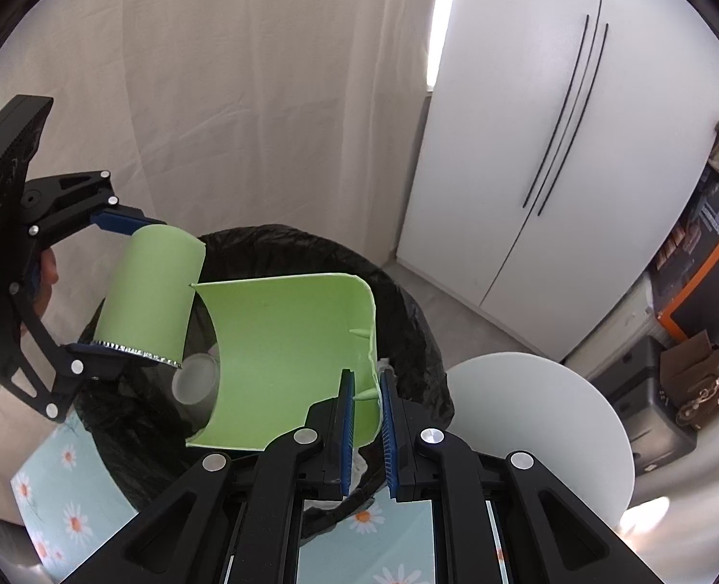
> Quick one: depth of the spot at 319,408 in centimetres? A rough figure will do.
9 cm
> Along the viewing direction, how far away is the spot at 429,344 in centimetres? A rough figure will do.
17 cm
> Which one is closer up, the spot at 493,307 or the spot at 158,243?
the spot at 158,243
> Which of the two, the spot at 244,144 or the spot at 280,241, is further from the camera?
the spot at 244,144
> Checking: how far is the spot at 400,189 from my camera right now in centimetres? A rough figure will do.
120 cm
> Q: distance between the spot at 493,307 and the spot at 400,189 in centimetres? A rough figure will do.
68 cm
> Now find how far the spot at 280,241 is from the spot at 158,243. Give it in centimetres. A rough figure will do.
11 cm
